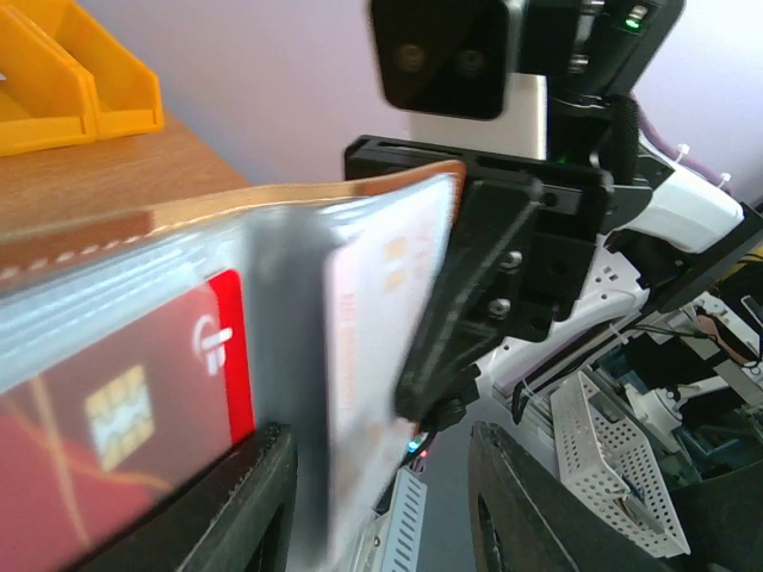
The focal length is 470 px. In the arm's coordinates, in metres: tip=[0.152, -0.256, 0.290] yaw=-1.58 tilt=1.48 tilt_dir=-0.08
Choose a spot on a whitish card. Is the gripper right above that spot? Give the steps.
Whitish card: at (384, 310)
Spot straight below the gripper: (340, 478)
Offset right in the picture ~ -0.012 m, after correcting for the viewing angle (in raw pixels, the point is right of the landing spot)
Offset up in the picture ~ 0.022 m
Picture right, in the arm's axes = (cos(yaw), sin(yaw)) = (cos(-1.58), sin(-1.58)) = (-0.009, -1.000)
Picture up, in the arm's axes = (-sin(yaw), cos(yaw)) = (1.000, -0.009)
Move = offset right * picture right + offset up * picture up = -0.012 * (-0.009, -1.000) + 0.022 * (1.000, -0.009) = (0.022, 0.012) m
Target = tip + move = (0.152, -0.256) + (0.022, 0.012) = (0.174, -0.244) m
Length of the move = sqrt(0.022**2 + 0.012**2) = 0.025 m
Lined up (within 0.02 m)? 0.025 >= 0.02, so no
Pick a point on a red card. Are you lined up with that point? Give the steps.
Red card: at (119, 393)
Spot straight below the gripper: (340, 478)
Offset right in the picture ~ -0.049 m
Offset up in the picture ~ -0.021 m, after correcting for the viewing angle (in raw pixels, the point is above the landing spot)
Picture right, in the arm's axes = (cos(yaw), sin(yaw)) = (cos(-1.58), sin(-1.58)) = (-0.009, -1.000)
Picture up, in the arm's axes = (-sin(yaw), cos(yaw)) = (1.000, -0.009)
Move = offset right * picture right + offset up * picture up = -0.049 * (-0.009, -1.000) + (-0.021) * (1.000, -0.009) = (-0.021, 0.049) m
Target = tip + move = (0.152, -0.256) + (-0.021, 0.049) = (0.131, -0.207) m
Length of the move = sqrt((-0.021)**2 + 0.049**2) = 0.053 m
Lined up (within 0.02 m)? 0.053 >= 0.02, so no
